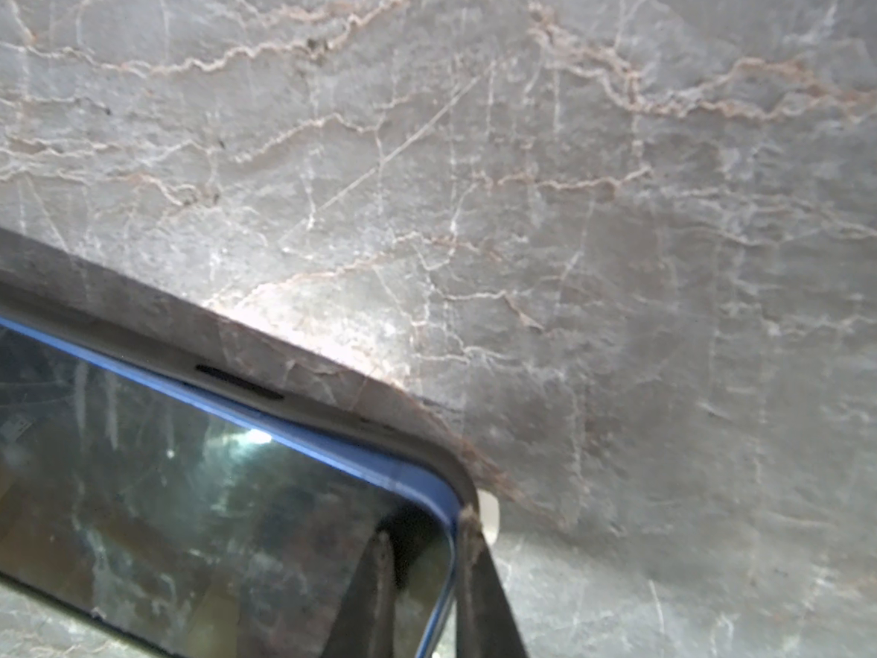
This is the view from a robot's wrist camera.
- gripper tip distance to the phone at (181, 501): 51 mm
